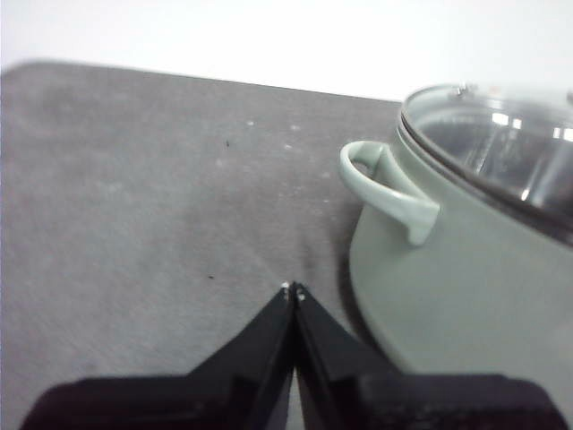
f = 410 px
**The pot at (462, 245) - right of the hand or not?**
yes

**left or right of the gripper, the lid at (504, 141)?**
right

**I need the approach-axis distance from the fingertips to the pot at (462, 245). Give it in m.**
roughly 0.058 m

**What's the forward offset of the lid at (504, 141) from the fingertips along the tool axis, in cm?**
roughly 21.2 cm

